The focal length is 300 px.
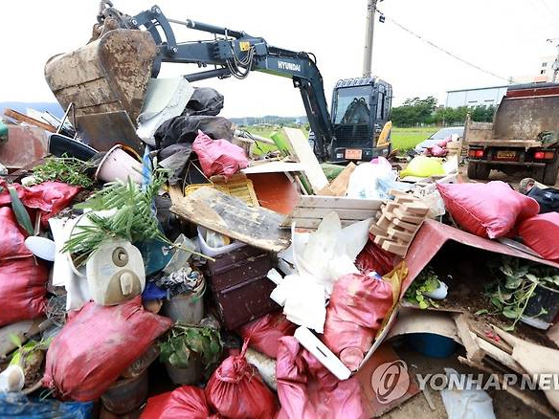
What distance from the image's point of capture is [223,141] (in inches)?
107

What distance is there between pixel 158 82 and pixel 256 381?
3.38m

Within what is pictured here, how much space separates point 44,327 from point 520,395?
2.48m

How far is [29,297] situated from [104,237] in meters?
0.68

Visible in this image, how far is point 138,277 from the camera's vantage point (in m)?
1.66

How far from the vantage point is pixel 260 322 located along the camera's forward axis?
6.34ft

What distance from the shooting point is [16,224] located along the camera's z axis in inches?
79.1

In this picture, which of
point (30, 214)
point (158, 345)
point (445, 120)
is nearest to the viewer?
point (158, 345)

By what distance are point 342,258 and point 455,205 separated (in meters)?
0.86

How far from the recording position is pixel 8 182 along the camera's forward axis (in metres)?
2.54

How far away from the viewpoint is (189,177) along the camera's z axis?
2677mm

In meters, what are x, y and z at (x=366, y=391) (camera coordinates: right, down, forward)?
(0.49, 1.03, 1.70)

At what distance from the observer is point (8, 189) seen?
2.21m

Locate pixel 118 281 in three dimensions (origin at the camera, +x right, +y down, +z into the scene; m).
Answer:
(-0.83, 0.37, 1.58)

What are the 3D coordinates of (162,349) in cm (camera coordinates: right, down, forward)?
(-64, 76, 165)

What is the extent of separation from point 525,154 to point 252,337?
252 inches

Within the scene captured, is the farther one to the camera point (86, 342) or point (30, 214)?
point (30, 214)

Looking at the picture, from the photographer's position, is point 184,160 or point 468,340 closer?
point 468,340

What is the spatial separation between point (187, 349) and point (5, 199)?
1.66m

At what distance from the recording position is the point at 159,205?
2.38 m

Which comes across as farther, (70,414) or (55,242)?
(55,242)

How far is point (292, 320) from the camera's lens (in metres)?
1.79

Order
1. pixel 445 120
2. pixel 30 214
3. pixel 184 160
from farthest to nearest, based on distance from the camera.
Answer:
pixel 445 120
pixel 184 160
pixel 30 214
